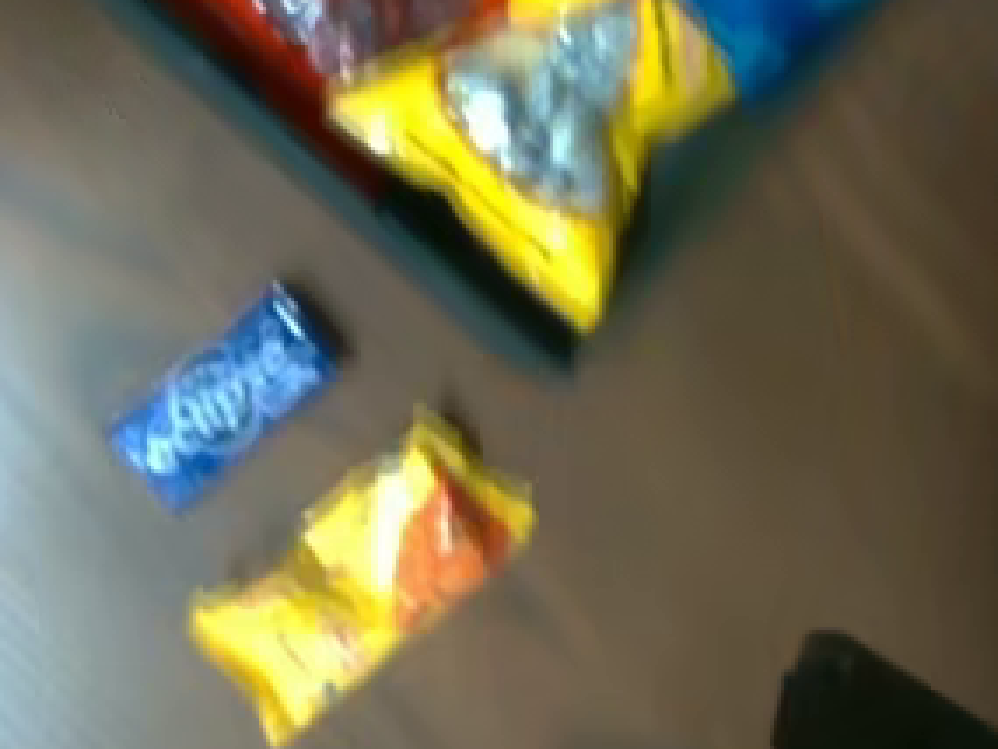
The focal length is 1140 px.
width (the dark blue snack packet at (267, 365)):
1.5 inches
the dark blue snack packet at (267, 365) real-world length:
3.1 inches
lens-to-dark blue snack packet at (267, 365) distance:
15.7 inches
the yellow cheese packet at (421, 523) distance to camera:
15.6 inches
